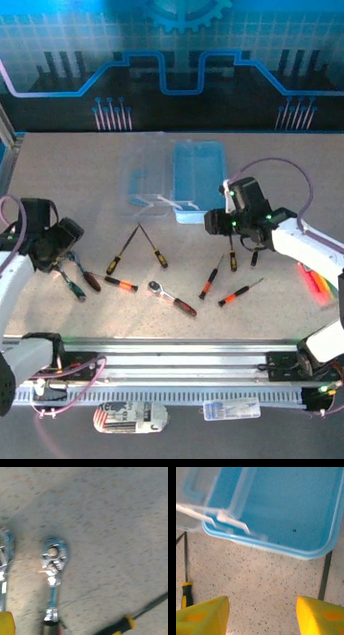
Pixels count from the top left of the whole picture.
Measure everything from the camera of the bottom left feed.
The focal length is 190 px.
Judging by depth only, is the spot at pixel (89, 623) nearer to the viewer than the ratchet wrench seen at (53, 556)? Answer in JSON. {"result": false}
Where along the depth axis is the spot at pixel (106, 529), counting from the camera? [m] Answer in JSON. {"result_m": 0.211}
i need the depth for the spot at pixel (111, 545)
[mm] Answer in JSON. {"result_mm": 215}
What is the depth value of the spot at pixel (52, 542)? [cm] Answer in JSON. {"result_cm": 17.2}
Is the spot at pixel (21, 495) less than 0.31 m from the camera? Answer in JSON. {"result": true}
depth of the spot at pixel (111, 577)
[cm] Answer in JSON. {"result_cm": 22.0}
